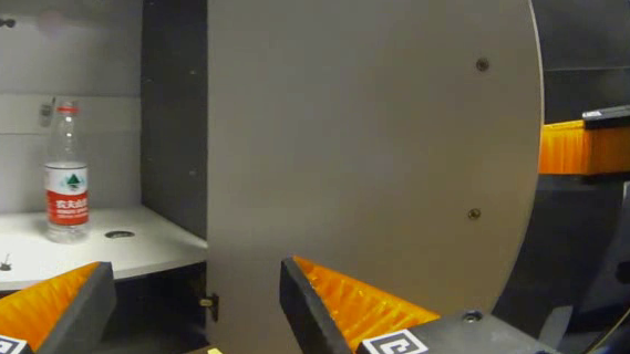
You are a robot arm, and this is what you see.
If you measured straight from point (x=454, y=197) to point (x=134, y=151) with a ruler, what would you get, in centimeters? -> Approximately 58.1 cm.
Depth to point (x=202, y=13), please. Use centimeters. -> Approximately 41.1 cm.
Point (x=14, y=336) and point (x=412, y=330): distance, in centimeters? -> Approximately 11.9 cm.
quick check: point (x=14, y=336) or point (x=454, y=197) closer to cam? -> Point (x=14, y=336).
